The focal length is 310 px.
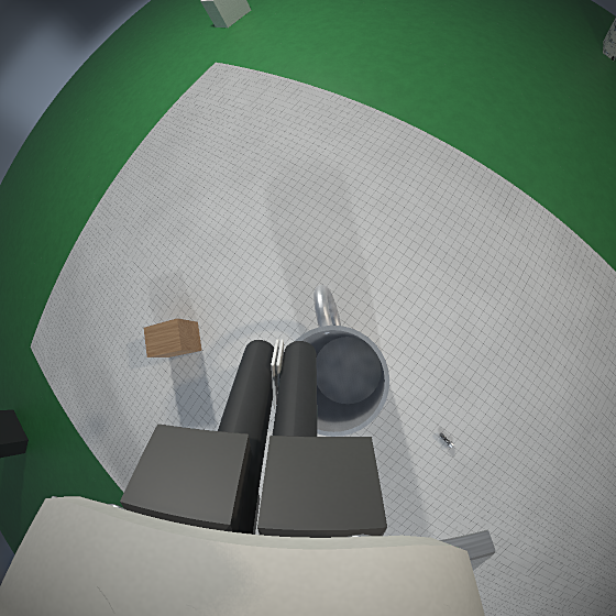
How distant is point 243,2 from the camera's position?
156.7cm

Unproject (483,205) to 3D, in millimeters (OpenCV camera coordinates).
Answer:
(187, -109, 282)

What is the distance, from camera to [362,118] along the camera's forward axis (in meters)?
0.324

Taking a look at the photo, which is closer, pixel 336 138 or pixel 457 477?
pixel 457 477

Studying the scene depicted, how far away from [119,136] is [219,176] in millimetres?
2131

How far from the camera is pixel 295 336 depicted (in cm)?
30.6

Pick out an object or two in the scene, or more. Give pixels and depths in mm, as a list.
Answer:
- block (172, 338): 292 mm
- mug (344, 372): 287 mm
- bolt (447, 440): 256 mm

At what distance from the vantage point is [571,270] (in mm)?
250

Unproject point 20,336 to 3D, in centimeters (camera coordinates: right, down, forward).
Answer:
(-229.9, 22.4, 171.8)

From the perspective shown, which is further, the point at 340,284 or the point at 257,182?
the point at 257,182

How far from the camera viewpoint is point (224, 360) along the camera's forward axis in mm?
319

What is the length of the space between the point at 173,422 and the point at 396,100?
1649mm

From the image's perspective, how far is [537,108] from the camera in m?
1.119

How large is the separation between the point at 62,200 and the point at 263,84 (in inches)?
93.51

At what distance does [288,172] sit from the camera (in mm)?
334

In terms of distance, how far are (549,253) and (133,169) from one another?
0.568 metres

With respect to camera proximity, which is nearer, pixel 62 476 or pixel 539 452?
pixel 539 452

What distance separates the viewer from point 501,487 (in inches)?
9.40
